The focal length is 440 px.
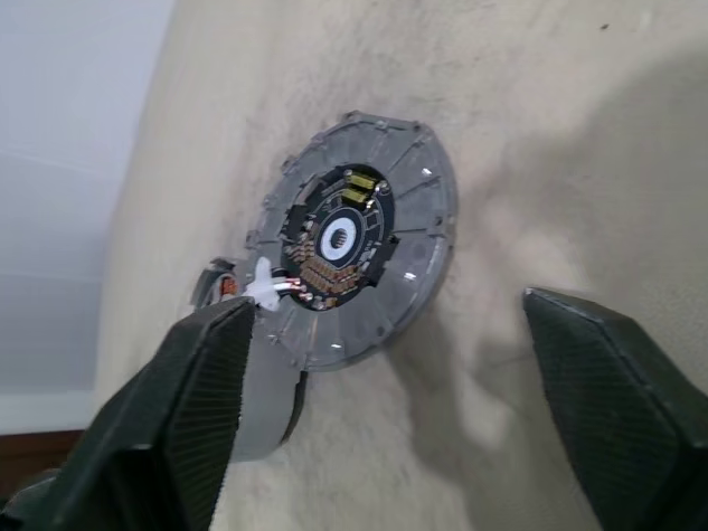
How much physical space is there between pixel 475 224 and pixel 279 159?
0.481 ft

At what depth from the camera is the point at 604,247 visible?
92 millimetres

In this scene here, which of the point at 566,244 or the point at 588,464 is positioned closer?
the point at 588,464

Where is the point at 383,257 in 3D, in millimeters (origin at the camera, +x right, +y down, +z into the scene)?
(10, -3, 144)

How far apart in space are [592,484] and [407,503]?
0.219ft

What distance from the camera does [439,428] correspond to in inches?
4.82

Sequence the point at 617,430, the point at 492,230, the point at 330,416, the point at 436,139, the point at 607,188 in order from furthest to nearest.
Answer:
the point at 330,416, the point at 436,139, the point at 492,230, the point at 607,188, the point at 617,430

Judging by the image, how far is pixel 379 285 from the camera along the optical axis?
14.3 centimetres

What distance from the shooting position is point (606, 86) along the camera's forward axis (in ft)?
0.315

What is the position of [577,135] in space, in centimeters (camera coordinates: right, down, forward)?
(5.1, -3.0, 10.0)

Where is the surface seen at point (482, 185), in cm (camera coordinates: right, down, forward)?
(3.5, -2.2, 12.0)

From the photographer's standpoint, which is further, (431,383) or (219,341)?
(431,383)

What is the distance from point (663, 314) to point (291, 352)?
0.118m

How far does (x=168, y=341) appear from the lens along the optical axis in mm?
75

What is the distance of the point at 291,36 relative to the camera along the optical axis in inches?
9.68

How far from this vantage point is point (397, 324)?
13.5 centimetres

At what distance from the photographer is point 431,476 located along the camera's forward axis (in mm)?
123

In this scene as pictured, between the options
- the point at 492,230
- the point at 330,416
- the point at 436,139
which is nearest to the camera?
the point at 492,230

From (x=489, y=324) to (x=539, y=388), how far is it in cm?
2.0

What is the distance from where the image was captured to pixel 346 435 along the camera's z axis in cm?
15.6

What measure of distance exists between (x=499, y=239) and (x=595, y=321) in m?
0.040

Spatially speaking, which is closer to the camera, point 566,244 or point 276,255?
point 566,244

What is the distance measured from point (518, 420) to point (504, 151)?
0.068 m
